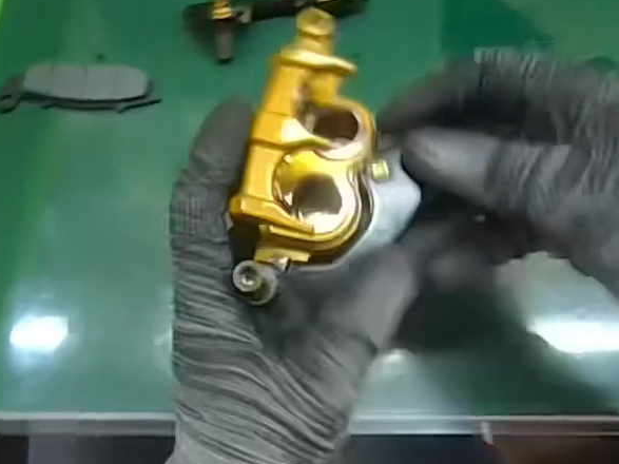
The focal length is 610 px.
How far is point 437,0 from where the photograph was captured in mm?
388

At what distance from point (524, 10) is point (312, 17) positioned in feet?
0.736

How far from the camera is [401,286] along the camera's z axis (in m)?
0.220

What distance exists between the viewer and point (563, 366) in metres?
0.384

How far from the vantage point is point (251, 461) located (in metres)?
0.211

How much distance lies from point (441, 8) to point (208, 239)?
250mm

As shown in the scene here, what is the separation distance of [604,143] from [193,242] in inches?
5.47

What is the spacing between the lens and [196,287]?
222mm

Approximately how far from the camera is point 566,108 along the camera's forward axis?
0.723 ft

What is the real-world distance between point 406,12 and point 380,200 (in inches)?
7.47

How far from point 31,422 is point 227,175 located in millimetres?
182

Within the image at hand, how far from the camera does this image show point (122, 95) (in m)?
0.334

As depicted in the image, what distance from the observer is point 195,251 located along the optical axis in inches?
8.61

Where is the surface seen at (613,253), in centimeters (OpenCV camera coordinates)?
(9.0, 0.5, 20.0)

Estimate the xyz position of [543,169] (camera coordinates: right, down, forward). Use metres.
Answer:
(0.075, -0.021, 0.209)

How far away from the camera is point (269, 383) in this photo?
210mm

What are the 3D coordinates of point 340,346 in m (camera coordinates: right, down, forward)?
(0.009, 0.037, 0.212)
